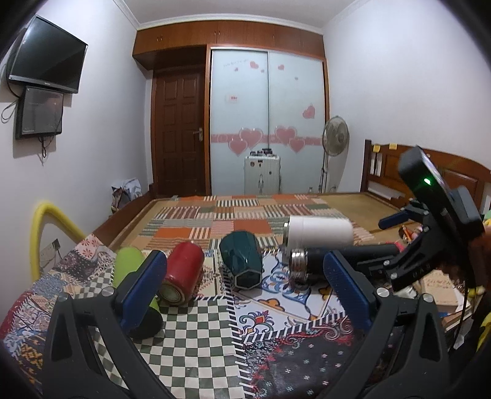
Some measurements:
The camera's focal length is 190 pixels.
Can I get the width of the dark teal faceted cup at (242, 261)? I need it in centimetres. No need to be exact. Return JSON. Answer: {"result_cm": 6}
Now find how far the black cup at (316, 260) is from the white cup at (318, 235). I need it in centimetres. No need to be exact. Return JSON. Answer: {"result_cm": 7}
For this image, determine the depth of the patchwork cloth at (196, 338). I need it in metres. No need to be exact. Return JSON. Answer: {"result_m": 0.18}
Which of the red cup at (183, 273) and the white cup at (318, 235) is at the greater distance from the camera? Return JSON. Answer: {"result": "white cup"}
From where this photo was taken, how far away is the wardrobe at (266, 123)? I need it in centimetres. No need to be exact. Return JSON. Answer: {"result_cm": 210}
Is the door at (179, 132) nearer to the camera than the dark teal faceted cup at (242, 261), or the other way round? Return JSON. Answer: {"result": "dark teal faceted cup"}
